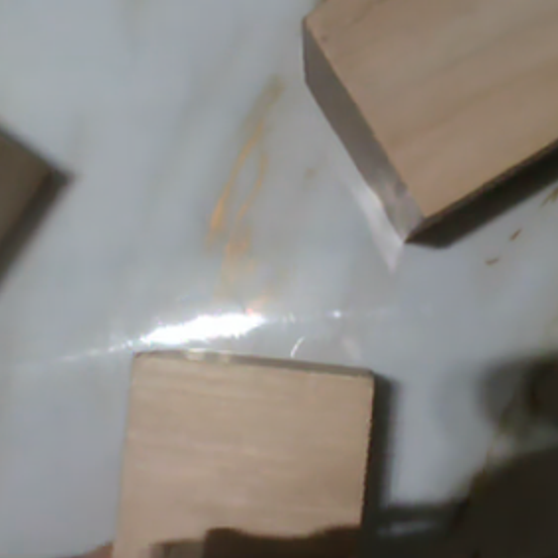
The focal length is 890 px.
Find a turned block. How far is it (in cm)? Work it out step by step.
Location: (250, 428)
Endpoints: (124, 470), (362, 493)
Apparent span = √((362 − 124)² + (493 − 470)²) = 239 px
True span ≈ 5.9 cm
Distance from the camera = focal length × true span / apparent span = 890 × 5.9 / 239 = 22.0 cm
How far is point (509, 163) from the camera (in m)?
0.219
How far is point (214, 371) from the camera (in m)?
0.223
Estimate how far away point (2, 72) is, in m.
0.288
